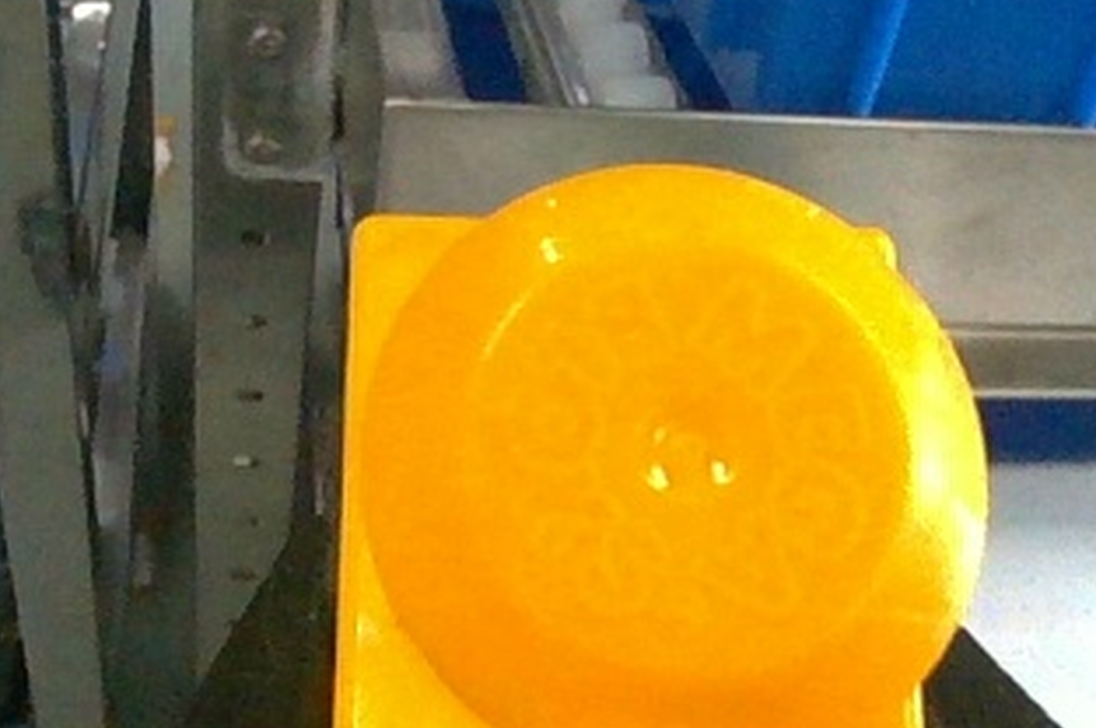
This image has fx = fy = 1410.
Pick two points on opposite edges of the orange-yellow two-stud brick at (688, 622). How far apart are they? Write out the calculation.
Physical size: about 3.1 cm
Edges: (336, 609), (952, 633)
Size in pixels = sqrt((952 - 336)^2 + (633 - 609)^2) = 616 px
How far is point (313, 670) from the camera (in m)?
0.071
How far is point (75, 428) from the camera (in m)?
0.599
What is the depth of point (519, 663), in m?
0.066
